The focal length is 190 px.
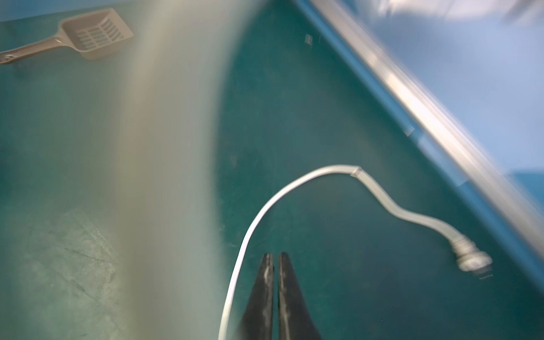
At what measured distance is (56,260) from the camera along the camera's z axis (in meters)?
0.251

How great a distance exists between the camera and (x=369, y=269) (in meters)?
0.322

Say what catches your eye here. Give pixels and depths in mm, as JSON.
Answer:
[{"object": "beige slotted scoop", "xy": [94, 34], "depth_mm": 385}, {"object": "round white plug", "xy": [471, 260], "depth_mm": 352}]

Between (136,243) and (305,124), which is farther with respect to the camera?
(305,124)

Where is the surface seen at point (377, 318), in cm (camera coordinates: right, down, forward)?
(16.5, 22.8, 29.6)

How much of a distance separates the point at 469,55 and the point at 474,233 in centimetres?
32.3

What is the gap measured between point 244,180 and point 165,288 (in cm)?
18.2

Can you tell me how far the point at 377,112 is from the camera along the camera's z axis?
470 millimetres

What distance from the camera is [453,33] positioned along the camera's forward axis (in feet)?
1.140

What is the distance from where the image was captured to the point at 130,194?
0.297 meters

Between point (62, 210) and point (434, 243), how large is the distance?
2.045 feet

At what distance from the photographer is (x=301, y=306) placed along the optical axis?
0.065 meters

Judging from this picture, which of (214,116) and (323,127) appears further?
(323,127)

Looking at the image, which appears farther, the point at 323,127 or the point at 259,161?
the point at 323,127

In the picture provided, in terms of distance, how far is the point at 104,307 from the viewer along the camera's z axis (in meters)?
0.242

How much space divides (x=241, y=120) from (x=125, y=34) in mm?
303

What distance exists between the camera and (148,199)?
29.9 cm

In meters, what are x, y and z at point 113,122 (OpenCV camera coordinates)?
(-0.278, -0.064, 0.334)
